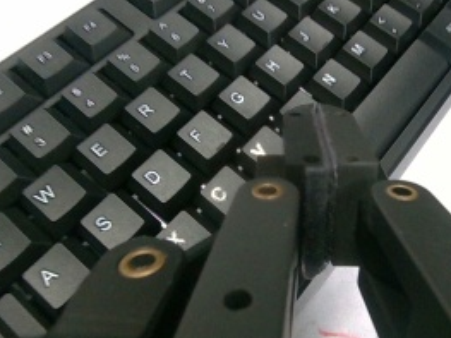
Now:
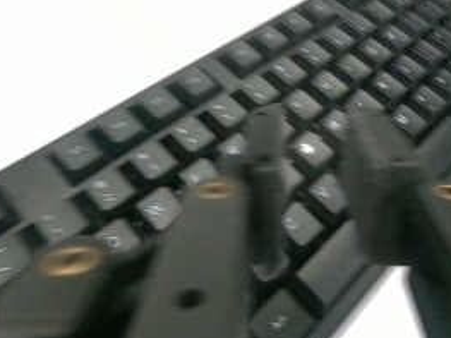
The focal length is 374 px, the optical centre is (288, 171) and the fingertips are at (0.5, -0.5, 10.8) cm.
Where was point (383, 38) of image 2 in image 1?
out of view
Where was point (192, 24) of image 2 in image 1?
out of view
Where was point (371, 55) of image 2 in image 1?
out of view
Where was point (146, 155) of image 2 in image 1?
[32, 127]
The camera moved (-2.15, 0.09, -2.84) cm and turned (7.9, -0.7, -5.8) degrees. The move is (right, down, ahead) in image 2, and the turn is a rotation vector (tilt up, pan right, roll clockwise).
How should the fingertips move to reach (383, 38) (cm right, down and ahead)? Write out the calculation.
Match in image 1: out of view, so can't triangulate
Depth by eye ≈ 20.0 cm
Right of the camera = (x - centre x) * depth / focal length = (383 - 288) * 20.0 / 374 = 5.1 cm
Down from the camera = (y - centre y) * depth / focal length = (38 - 171) * 20.0 / 374 = -7.1 cm
Offset = (right, down, depth) - fingertips = (5.1, -7.1, 20.0) - (0.5, -0.5, 10.8) = (4.6, -6.6, 9.2) cm
Is that point where the fingertips would close? no
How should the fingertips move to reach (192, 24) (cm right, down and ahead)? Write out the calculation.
Match in image 1: out of view, so can't triangulate
Depth by eye ≈ 21.9 cm
Right of the camera = (x - centre x) * depth / focal length = (192 - 288) * 21.9 / 374 = -5.6 cm
Down from the camera = (y - centre y) * depth / focal length = (24 - 171) * 21.9 / 374 = -8.6 cm
Offset = (right, down, depth) - fingertips = (-5.6, -8.6, 21.9) - (0.5, -0.5, 10.8) = (-6.1, -8.1, 11.1) cm
Is that point where the fingertips would close? no
